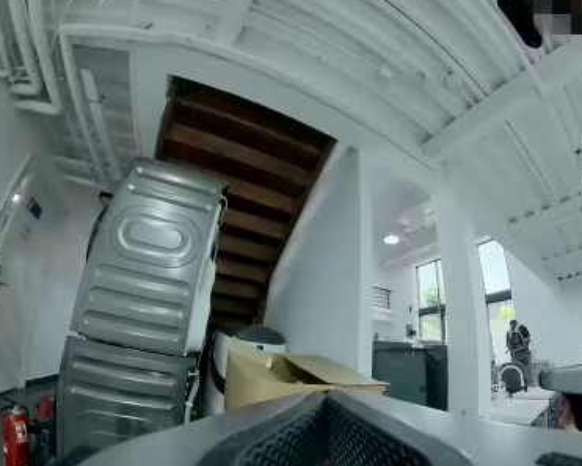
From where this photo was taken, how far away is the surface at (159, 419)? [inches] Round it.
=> 27 in.
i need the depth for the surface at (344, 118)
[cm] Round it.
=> 154 cm.
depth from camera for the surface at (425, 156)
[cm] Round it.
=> 175 cm.
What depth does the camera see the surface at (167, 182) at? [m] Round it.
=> 1.09 m.
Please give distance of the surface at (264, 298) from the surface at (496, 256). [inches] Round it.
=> 245 in.
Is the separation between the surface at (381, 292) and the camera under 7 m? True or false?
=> True.
